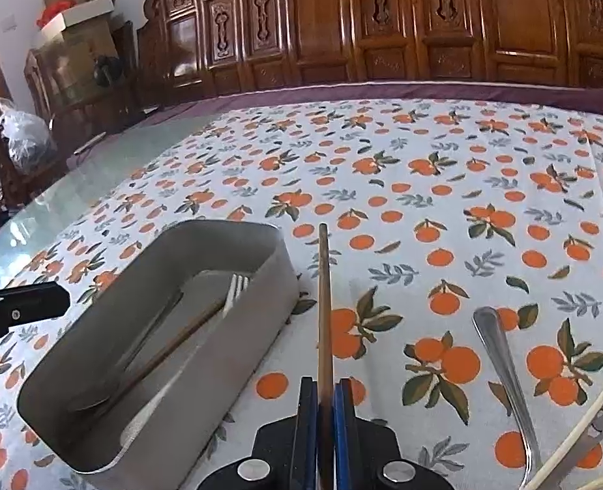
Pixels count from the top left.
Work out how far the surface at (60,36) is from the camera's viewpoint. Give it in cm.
Close to 155.4 centimetres.
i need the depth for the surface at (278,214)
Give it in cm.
I'd estimate 41.9 centimetres.
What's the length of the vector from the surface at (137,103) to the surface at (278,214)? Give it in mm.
Around 1860 millimetres.
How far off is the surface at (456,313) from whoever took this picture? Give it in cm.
That's 25.3 centimetres.
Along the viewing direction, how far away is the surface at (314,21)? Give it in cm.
The depth is 132.4 centimetres.
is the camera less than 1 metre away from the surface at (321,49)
nope
